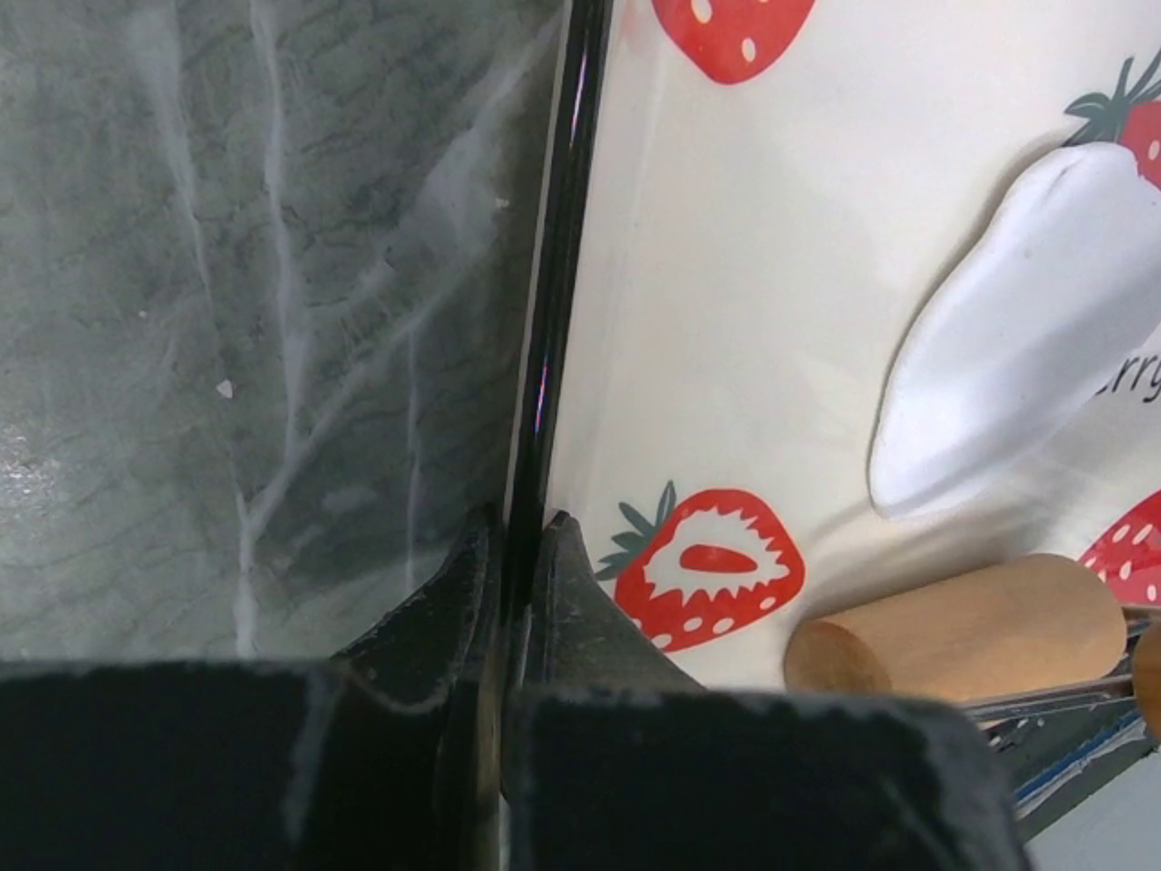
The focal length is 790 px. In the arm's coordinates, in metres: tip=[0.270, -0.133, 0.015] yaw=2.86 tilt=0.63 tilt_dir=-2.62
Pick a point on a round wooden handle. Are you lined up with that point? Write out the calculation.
Round wooden handle: at (1005, 630)
Going straight down, the gripper lands at: (515, 512)
Offset right in the image ≈ 0.128 m
Offset up in the image ≈ -0.053 m
Image right, in the arm's axes = (cos(yaw), sin(yaw)) = (cos(2.86), sin(2.86)) = (-0.961, 0.278)
Image up, in the arm's axes = (-sin(yaw), cos(yaw)) = (-0.278, -0.961)
Move = offset right * image right + offset up * image up = 0.128 * (-0.961, 0.278) + (-0.053) * (-0.278, -0.961) = (-0.108, 0.087) m
Target = tip + move = (0.270, -0.133) + (-0.108, 0.087) = (0.162, -0.046) m
Distance to move = sqrt((-0.108)^2 + 0.087^2) = 0.139 m
Lined up (within 0.02 m)? 0.139 >= 0.02, so no
